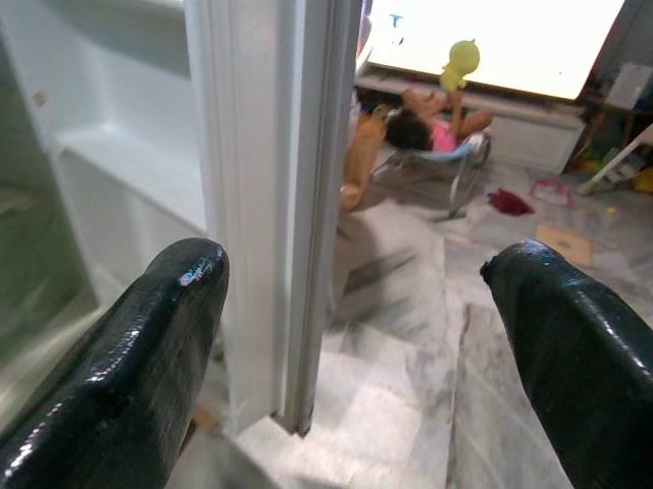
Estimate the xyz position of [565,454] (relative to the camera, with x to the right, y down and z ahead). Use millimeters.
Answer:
(43, 39, 74)

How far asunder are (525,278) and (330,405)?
36.81 inches

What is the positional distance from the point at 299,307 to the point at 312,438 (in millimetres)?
489

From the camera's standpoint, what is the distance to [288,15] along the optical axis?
1.069 ft

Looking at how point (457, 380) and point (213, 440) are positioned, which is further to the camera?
point (457, 380)

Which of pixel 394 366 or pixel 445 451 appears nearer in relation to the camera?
pixel 445 451

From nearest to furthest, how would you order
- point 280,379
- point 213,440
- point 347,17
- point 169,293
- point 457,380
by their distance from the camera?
1. point 169,293
2. point 347,17
3. point 280,379
4. point 213,440
5. point 457,380

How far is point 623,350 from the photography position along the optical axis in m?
0.062

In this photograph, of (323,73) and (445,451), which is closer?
(323,73)

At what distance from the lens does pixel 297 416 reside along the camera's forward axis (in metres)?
0.672

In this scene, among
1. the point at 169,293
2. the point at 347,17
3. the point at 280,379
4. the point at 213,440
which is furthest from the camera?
the point at 213,440

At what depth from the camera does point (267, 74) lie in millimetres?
342

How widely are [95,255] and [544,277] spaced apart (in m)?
0.746

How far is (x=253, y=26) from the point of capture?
31.3 cm

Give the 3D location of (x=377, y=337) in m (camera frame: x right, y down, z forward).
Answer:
(0.136, 0.270, 1.123)

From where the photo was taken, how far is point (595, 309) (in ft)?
0.228

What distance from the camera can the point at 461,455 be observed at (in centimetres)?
88.4

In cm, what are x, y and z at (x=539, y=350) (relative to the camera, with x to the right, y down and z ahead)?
(4.2, 2.2, 8.1)

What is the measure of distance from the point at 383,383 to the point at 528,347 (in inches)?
38.68

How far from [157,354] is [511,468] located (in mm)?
1029

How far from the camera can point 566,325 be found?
0.073 metres

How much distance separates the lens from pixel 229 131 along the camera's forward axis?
1.135 ft

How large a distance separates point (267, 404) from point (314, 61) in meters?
0.517
